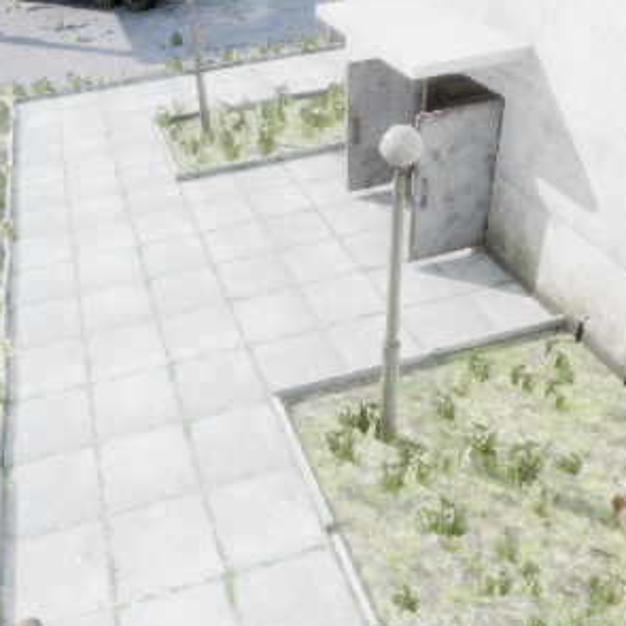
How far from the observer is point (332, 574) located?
613cm

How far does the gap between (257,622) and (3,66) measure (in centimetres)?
1814

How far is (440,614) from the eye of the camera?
584 centimetres

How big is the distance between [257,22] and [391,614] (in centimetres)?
1908

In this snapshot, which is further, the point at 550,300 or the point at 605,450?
the point at 550,300

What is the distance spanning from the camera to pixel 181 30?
20542mm

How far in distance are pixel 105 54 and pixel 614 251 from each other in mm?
16210

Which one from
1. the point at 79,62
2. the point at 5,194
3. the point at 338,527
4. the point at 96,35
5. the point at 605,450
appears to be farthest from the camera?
the point at 96,35

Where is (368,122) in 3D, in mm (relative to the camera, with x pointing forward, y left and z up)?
(10919, -839, 3061)

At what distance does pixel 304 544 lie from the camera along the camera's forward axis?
6365 mm

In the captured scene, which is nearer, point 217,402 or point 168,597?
point 168,597

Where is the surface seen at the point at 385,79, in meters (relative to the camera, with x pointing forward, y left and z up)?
(10.60, -1.08, 3.63)

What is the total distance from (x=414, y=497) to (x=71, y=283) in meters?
5.95

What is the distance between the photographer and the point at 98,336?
8.83 meters

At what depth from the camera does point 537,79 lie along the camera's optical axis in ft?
26.5

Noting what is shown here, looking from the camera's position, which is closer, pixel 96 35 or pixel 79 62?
pixel 79 62

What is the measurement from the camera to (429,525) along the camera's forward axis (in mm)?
6396

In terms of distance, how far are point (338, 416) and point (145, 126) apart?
9660mm

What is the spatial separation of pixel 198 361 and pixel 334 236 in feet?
11.0

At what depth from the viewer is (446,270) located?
982 centimetres

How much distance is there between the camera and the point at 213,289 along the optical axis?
960 centimetres

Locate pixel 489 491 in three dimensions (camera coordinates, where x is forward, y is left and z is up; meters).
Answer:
(6.82, -1.67, -1.72)

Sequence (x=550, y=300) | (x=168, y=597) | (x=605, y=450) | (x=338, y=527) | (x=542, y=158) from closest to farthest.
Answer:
(x=168, y=597)
(x=338, y=527)
(x=605, y=450)
(x=542, y=158)
(x=550, y=300)
